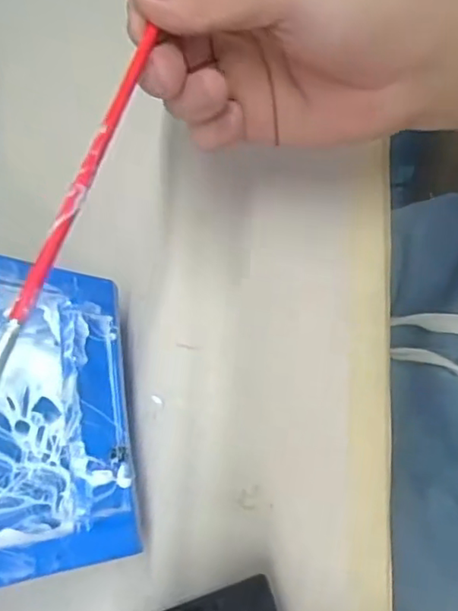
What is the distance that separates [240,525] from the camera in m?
0.27

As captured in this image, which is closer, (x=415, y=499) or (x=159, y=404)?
(x=159, y=404)

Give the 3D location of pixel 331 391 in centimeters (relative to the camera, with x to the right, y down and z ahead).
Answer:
(5.1, 4.3, 28.4)

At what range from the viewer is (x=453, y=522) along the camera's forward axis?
0.40m

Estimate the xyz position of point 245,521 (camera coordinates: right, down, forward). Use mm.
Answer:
(8, 102, 267)

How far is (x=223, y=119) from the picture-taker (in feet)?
0.79

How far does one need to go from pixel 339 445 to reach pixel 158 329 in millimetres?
109

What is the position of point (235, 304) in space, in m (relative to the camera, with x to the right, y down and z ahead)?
(0.004, 0.000, 0.302)

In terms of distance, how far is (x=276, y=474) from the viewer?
0.898ft

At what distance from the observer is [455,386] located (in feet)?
1.35

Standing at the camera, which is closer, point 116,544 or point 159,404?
point 116,544

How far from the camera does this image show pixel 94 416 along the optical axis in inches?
9.86

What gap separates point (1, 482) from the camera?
0.28 meters

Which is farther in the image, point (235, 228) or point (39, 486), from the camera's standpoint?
point (235, 228)

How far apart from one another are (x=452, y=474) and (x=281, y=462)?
0.19 m

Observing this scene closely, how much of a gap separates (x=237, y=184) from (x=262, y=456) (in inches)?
5.61

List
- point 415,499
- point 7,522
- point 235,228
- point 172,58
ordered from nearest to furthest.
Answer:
point 172,58
point 7,522
point 235,228
point 415,499

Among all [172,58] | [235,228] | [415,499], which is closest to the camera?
[172,58]

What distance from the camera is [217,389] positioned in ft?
0.94

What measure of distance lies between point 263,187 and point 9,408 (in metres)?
0.17

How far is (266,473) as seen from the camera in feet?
0.90

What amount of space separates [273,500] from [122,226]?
16.0 cm

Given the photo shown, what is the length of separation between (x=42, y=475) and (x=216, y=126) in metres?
0.18
